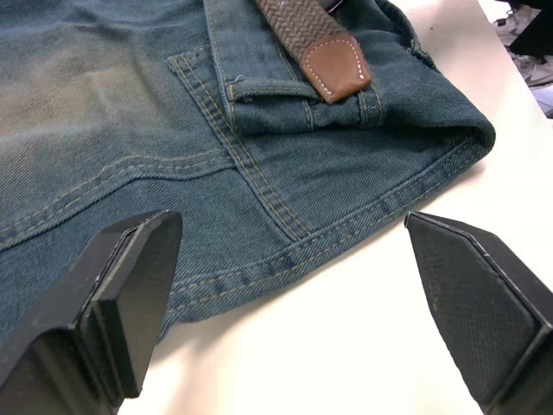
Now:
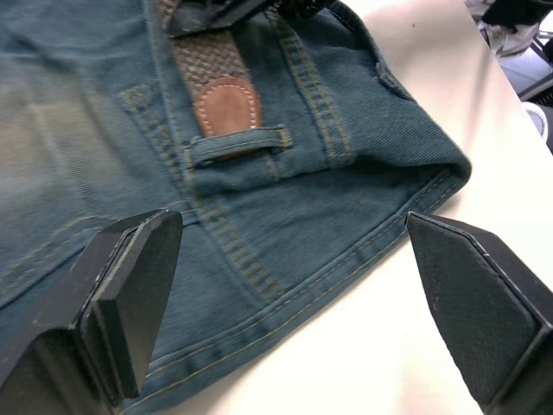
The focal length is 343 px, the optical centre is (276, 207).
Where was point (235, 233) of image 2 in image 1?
[267, 180]
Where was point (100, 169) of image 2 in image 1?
[146, 120]
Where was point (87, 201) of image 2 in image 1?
[133, 144]
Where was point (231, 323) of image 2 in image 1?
[260, 256]
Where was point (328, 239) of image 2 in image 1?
[356, 190]
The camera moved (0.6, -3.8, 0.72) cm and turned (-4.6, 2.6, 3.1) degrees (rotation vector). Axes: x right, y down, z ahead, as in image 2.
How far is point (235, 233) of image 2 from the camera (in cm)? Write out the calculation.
Same point in image 1: (267, 180)
Lens distortion: small
With the camera's turn undone = (267, 180) rotated by (4.6, -2.6, -3.1) degrees = (249, 153)
Parallax in y = 153 − 233 = -80 px
Pixels from centre = 153 − 207 = -54 px
Depth = (focal length × move down − pixels from centre × move ahead) ÷ parallax = (343 × (-3.8) − (-54) × 0.72) ÷ (-80) = (-1303.4 − (-38.88)) ÷ (-80) = -1264.52 ÷ (-80) = 15.8 cm
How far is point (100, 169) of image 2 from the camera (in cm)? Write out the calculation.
Same point in image 1: (146, 120)
Lens distortion: small
With the camera's turn undone = (146, 120) rotated by (4.6, -2.6, -3.1) degrees = (119, 96)
Parallax in y = 96 − 169 = -73 px
Pixels from centre = 96 − 207 = -111 px
Depth = (focal length × move down − pixels from centre × move ahead) ÷ parallax = (343 × (-3.8) − (-111) × 0.72) ÷ (-73) = (-1303.4 − (-79.92)) ÷ (-73) = -1223.48 ÷ (-73) = 16.8 cm
